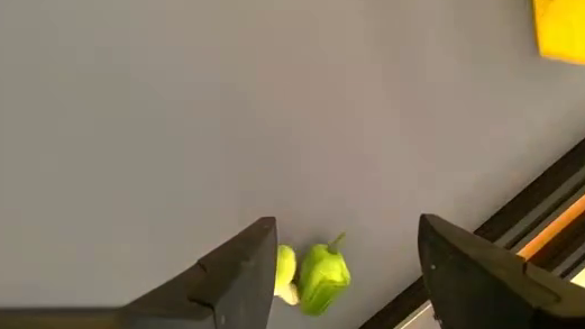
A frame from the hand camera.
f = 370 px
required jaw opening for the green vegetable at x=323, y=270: 0.026 meters.
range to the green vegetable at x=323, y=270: 0.190 meters.
